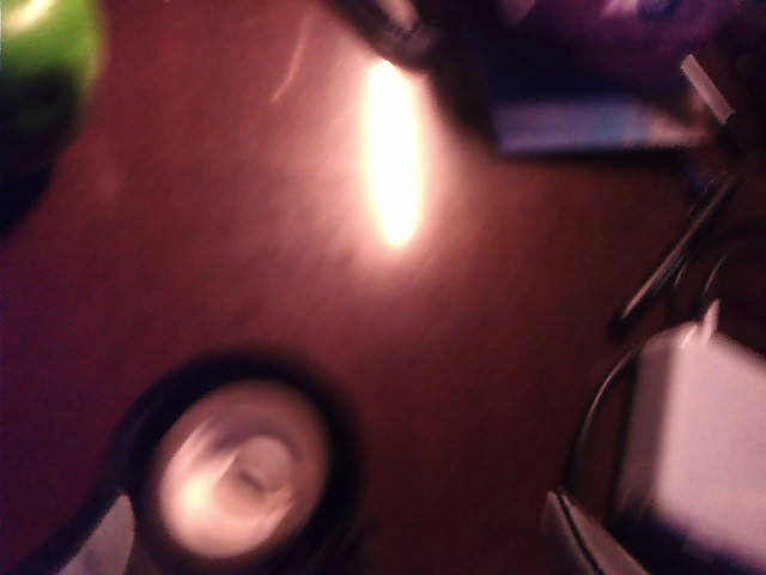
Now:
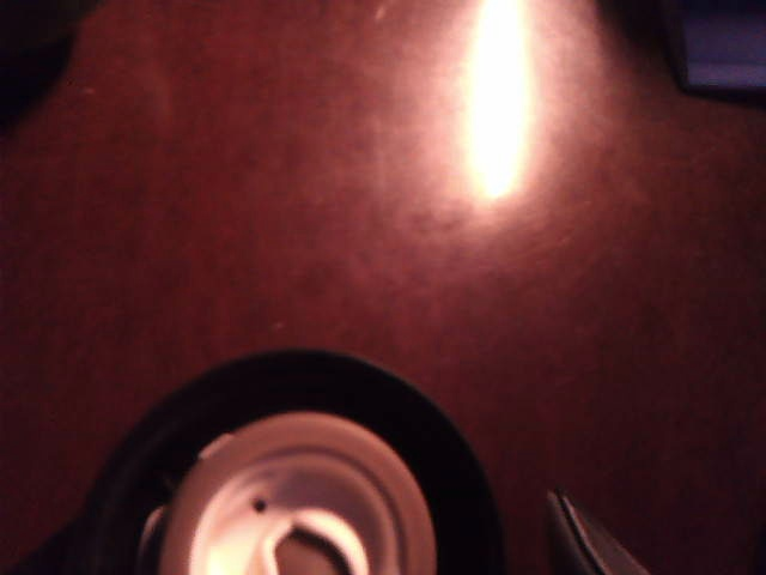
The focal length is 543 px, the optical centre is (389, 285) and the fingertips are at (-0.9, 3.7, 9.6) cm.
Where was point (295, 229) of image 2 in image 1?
[231, 273]
